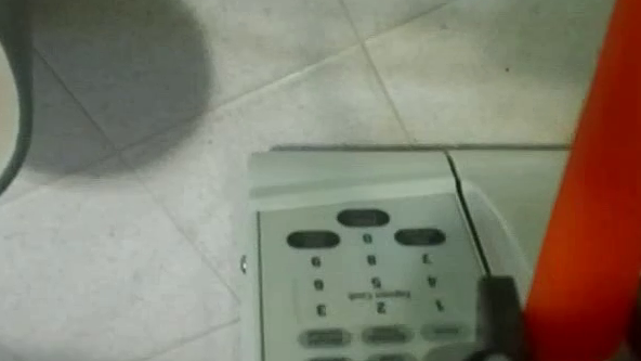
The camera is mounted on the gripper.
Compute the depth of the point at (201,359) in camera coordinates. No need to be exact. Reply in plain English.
The z-distance from the camera to the point at (201,359) is 41 cm.
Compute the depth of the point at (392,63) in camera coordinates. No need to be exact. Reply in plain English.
The z-distance from the camera to the point at (392,63) is 33 cm.
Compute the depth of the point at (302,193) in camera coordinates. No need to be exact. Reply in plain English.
The z-distance from the camera to the point at (302,193) is 29 cm.
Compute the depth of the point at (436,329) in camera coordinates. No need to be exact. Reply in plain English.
The z-distance from the camera to the point at (436,329) is 24 cm.
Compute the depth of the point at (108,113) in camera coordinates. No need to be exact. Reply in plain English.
The z-distance from the camera to the point at (108,113) is 33 cm.
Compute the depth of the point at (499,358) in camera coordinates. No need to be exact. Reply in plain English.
The z-distance from the camera to the point at (499,358) is 12 cm.
